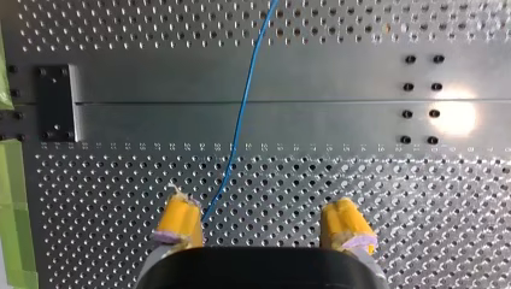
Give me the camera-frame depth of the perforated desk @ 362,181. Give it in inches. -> About 17.4 inches.
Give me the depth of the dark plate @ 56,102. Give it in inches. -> About 18.7 inches.
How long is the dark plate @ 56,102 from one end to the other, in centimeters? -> About 9.7 centimeters.
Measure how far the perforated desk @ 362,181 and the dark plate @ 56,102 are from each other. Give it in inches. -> About 15.9 inches.
